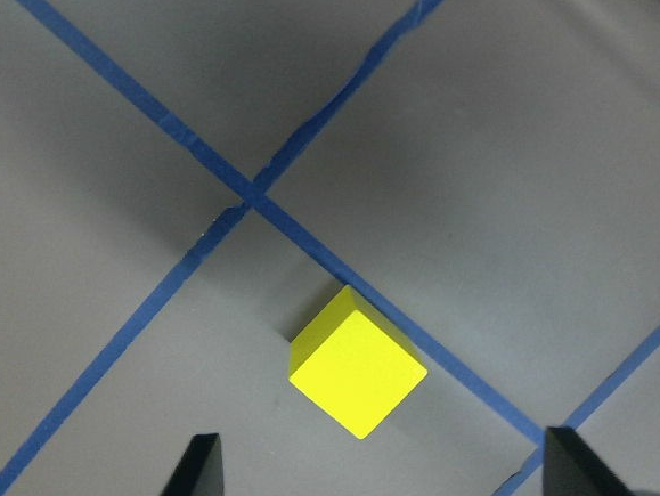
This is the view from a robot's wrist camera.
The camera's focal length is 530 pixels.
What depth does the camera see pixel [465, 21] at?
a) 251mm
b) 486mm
a
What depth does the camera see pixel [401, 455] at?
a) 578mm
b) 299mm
b
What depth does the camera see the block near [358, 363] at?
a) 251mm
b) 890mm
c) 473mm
a
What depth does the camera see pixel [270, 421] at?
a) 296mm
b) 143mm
a
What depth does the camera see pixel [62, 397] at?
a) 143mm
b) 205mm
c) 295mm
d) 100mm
c
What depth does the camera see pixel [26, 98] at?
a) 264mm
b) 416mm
a
